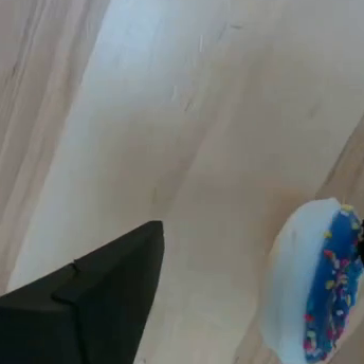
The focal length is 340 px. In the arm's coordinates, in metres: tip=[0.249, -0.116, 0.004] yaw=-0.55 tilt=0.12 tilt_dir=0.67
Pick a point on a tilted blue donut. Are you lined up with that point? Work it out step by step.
Tilted blue donut: at (322, 286)
Where the gripper would land: (260, 225)
Offset right in the image ≈ 0.015 m
Offset up in the image ≈ -0.009 m
Image right, in the arm's axes = (cos(yaw), sin(yaw)) = (cos(-0.55), sin(-0.55)) = (0.853, -0.523)
Image up, in the arm's axes = (-sin(yaw), cos(yaw)) = (0.523, 0.853)
Move = offset right · image right + offset up · image up = 0.015 · (0.853, -0.523) + (-0.009) · (0.523, 0.853) = (0.008, -0.016) m
Goal = tip + move = (0.249, -0.116) + (0.008, -0.016) = (0.257, -0.132) m
Length of the move = √(0.008² + (-0.016)²) = 0.018 m
Lined up (within 0.02 m)? 0.018 < 0.02, so yes
